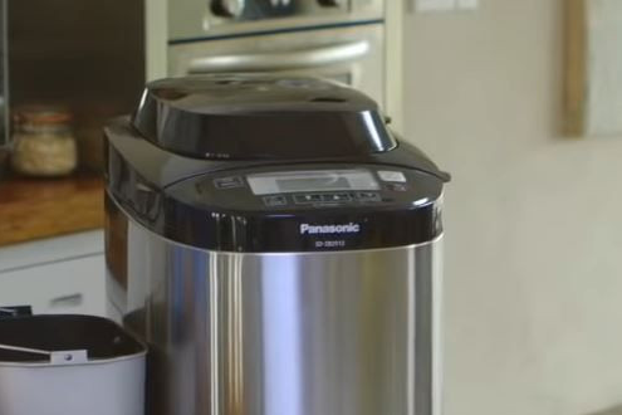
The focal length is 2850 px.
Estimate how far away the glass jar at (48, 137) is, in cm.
499.9
